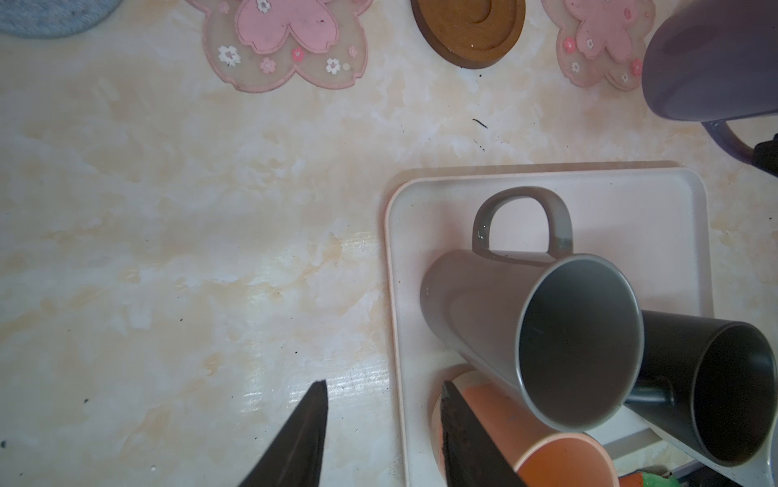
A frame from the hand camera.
Which direction along each gripper axis, and how far, to get the fingertips on the flat-lying brown disc? Reply in plain English.
7.7 cm to the right, 13.3 cm up and 22.9 cm forward, gripper frame.
Check which is nearer my gripper tips — the grey cup near x=528, y=293 or the blue-grey coaster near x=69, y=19. Reply in plain English.
the grey cup
